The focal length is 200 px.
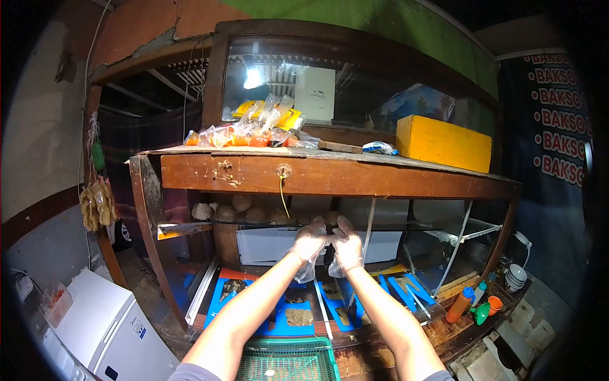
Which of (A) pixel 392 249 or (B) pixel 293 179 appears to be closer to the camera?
(B) pixel 293 179

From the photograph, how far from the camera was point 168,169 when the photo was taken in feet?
1.038

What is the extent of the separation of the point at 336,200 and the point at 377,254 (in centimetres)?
36.1

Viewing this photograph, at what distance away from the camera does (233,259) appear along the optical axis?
770 millimetres

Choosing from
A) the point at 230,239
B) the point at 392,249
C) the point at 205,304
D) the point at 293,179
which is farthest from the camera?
the point at 392,249

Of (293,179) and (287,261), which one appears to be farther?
(287,261)

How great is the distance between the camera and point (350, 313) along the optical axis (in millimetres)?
534

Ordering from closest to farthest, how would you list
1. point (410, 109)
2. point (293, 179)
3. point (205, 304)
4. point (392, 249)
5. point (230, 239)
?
1. point (293, 179)
2. point (205, 304)
3. point (230, 239)
4. point (392, 249)
5. point (410, 109)

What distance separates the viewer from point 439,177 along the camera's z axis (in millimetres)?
376

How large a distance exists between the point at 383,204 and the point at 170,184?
79.8 cm

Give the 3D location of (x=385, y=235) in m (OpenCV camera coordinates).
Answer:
(0.399, 0.220, 0.823)

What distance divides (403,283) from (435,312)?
0.693ft

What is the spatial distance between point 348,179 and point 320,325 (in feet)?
1.506

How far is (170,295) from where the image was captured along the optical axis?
0.362 meters

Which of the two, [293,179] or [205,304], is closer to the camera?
[293,179]

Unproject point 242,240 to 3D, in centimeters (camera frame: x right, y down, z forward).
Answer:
(-23.4, 21.5, 76.3)

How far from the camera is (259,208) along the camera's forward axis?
61.6 cm

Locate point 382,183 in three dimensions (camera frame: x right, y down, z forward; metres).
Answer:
(0.164, -0.009, 0.364)

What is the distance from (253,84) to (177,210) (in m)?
1.591

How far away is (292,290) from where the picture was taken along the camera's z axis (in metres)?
0.656

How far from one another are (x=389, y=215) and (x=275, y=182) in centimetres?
65.5

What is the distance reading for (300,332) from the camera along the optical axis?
1.512ft

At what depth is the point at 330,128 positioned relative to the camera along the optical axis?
0.703m
